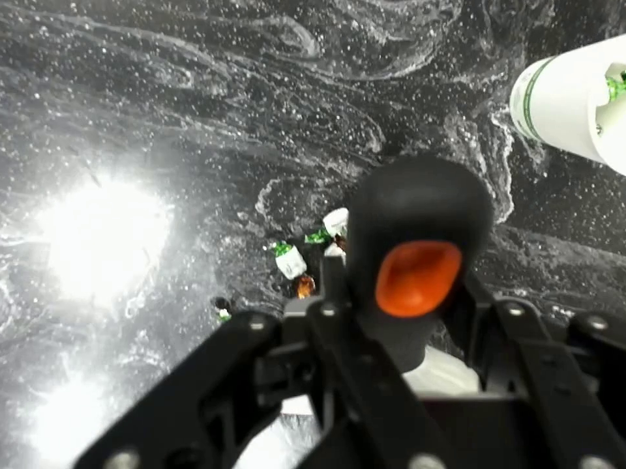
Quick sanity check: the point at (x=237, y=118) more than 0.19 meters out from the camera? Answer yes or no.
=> yes
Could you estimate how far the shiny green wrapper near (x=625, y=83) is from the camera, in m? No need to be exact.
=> Roughly 0.33 meters from the viewpoint.
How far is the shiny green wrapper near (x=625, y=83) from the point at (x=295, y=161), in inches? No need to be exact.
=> Best guess: 9 inches.
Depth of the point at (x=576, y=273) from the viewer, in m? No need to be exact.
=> I'd estimate 0.43 meters.
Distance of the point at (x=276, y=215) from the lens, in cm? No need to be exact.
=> Depth: 37 centimeters.
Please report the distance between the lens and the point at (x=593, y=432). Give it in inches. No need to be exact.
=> Around 3 inches.
